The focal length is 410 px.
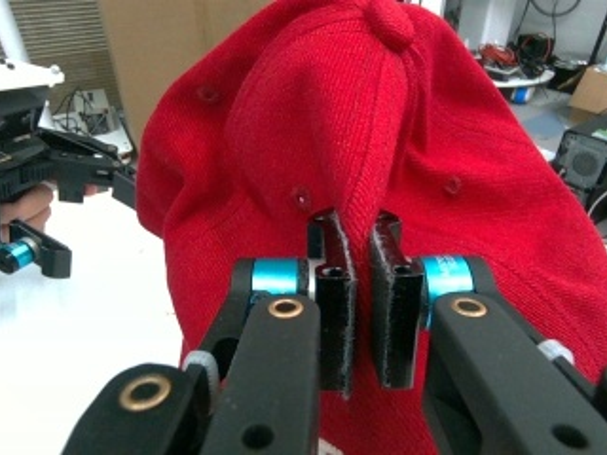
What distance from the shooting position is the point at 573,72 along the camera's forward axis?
113.56 inches

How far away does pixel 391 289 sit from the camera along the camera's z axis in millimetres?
77

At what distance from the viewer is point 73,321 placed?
0.34 m

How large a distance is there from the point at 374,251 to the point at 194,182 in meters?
0.09

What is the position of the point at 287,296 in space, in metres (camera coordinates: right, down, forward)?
(-0.003, 0.012, 0.073)

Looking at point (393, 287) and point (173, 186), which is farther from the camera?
point (173, 186)

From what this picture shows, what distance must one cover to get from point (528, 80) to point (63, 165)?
127.85 inches

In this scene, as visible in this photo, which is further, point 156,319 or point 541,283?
point 156,319

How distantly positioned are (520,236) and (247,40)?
115 mm

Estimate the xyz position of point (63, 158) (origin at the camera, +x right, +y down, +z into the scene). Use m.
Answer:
(-0.170, -0.049, 0.292)

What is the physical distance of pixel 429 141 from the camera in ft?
0.49

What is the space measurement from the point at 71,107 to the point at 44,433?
2.61m

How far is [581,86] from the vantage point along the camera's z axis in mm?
2454

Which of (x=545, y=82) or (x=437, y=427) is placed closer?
(x=437, y=427)

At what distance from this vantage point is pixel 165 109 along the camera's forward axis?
163 millimetres

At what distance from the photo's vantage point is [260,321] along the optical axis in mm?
66

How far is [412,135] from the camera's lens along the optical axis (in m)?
0.14
